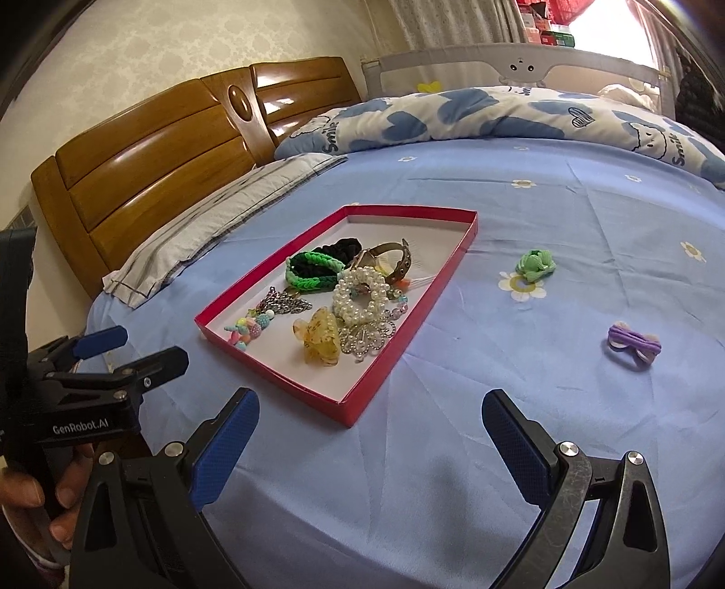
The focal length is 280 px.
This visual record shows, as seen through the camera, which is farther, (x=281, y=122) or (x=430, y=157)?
(x=281, y=122)

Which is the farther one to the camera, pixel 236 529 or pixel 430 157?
pixel 430 157

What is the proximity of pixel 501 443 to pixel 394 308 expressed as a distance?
0.166 meters

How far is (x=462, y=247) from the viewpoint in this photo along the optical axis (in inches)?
10.64

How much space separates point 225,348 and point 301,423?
0.110m

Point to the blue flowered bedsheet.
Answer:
[499,385]

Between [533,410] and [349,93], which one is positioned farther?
[349,93]

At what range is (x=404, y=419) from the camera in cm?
16.1

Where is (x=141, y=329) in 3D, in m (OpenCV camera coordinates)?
(-0.362, 0.028, 0.336)

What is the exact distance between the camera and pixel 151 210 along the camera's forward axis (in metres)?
0.670

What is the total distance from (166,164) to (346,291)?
93.2 cm

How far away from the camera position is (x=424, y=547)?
97 mm

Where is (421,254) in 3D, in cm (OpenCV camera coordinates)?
(5.9, -6.4, 30.5)

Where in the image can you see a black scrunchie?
(345, 247)

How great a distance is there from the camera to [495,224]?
12.74 inches

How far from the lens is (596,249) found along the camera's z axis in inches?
9.36

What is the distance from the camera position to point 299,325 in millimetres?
209

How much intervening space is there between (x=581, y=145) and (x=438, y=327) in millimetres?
808

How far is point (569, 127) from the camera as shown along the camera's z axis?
52.5cm
